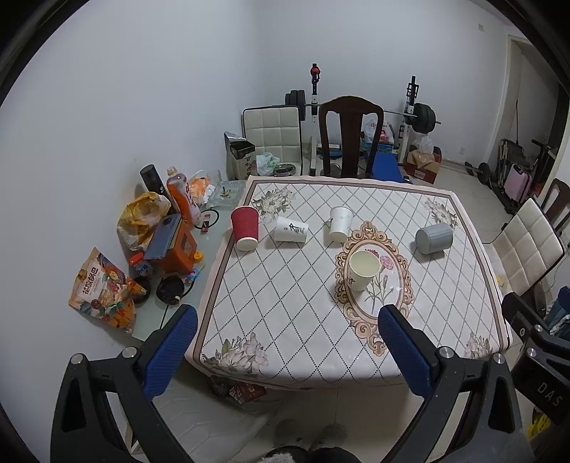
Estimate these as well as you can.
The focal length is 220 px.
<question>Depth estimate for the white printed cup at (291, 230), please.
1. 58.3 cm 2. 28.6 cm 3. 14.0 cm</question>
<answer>1</answer>
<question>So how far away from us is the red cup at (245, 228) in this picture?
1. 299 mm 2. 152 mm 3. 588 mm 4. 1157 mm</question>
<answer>3</answer>
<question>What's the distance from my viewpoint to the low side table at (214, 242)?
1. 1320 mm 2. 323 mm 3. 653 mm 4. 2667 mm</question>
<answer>3</answer>
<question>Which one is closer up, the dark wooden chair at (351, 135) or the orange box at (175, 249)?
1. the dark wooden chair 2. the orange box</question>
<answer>2</answer>
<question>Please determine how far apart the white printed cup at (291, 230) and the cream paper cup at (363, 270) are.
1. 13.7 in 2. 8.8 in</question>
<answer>2</answer>
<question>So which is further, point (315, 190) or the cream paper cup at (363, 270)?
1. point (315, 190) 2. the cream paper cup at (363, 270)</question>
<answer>1</answer>
